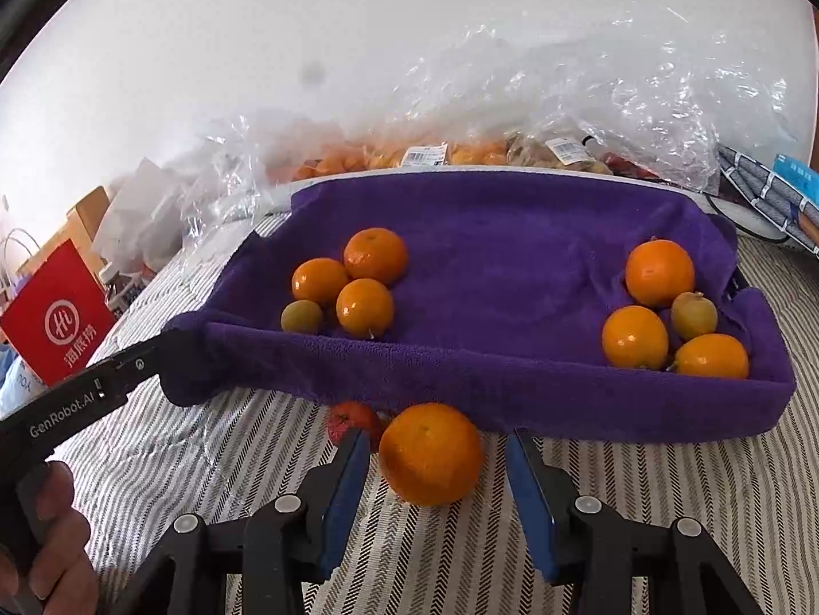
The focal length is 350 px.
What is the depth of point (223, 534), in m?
0.064
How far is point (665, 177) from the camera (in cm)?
25.0
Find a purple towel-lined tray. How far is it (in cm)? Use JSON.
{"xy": [488, 393], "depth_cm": 13.6}
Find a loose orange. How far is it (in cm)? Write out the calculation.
Pixel: (431, 454)
Edges: (379, 464), (482, 446)
Size in pixels = √((482 − 379)² + (464 − 446)²) = 105 px
Actual size ≈ 3.9 cm
Depth = focal length × actual size ÷ size in pixels = 350 × 3.9 ÷ 105 = 13.0 cm
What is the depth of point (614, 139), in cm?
26.5
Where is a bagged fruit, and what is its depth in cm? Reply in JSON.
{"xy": [431, 154], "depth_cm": 34.7}
